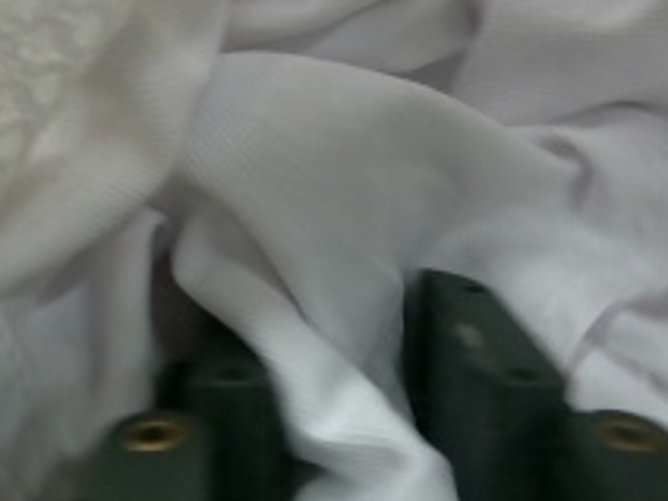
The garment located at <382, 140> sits 0.094 m from the camera.
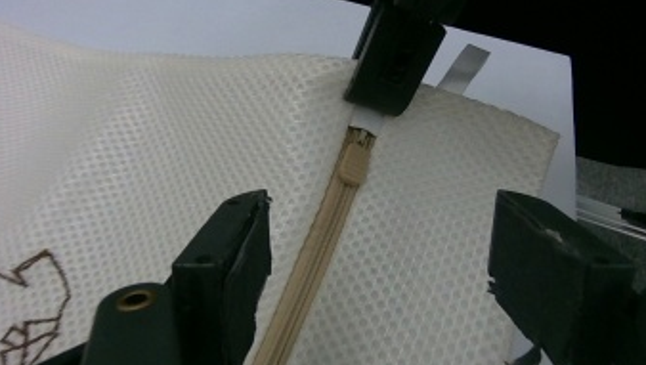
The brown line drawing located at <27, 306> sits 0.170 m from the camera.
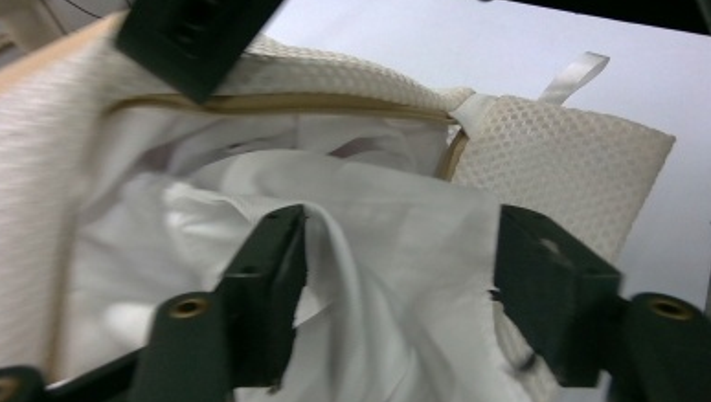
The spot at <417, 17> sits 0.364 m from the camera.
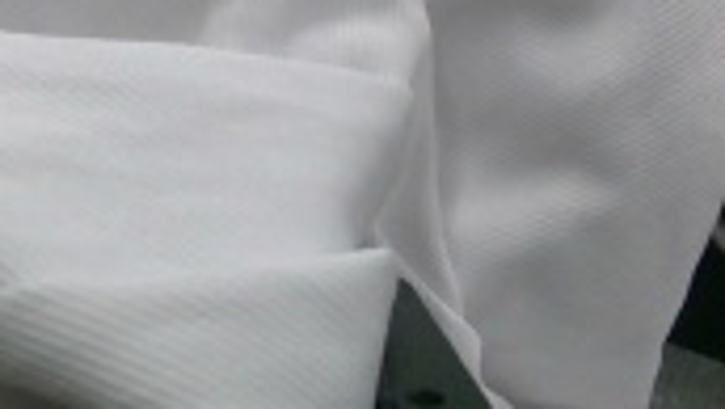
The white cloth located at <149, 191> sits 0.084 m from the camera.
